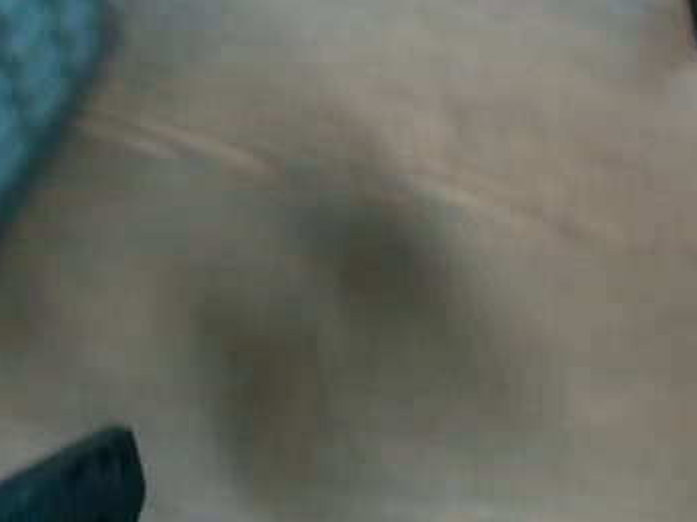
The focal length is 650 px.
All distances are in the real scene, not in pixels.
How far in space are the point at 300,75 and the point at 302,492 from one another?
0.779 ft

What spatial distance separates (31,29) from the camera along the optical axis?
282mm

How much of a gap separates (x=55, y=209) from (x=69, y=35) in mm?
86

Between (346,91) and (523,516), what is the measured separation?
25.8 centimetres

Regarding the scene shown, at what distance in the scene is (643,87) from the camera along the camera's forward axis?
1.414ft

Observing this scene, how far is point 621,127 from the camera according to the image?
414 millimetres

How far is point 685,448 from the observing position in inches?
12.94

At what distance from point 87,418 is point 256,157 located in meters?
0.155

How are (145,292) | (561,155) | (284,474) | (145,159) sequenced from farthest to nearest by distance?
(561,155) → (145,159) → (145,292) → (284,474)

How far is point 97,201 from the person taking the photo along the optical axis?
1.158 ft

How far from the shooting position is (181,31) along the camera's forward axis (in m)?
0.403

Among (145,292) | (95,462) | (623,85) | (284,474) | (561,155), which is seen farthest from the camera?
(623,85)

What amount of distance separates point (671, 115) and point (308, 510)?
345mm

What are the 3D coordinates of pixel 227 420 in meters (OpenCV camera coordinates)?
(-0.053, 0.073, 0.315)

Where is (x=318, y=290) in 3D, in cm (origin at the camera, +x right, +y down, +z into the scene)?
(-1.4, 1.5, 34.5)

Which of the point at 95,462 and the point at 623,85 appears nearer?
the point at 95,462

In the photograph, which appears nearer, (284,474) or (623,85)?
(284,474)

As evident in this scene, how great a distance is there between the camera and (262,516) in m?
0.300

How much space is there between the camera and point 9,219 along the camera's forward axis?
0.344 meters

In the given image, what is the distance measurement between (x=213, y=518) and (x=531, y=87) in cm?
31.3

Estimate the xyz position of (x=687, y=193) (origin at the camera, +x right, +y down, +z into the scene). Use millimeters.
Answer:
(222, -44, 397)

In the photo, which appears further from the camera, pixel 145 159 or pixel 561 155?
pixel 561 155

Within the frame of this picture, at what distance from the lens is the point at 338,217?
0.363 meters
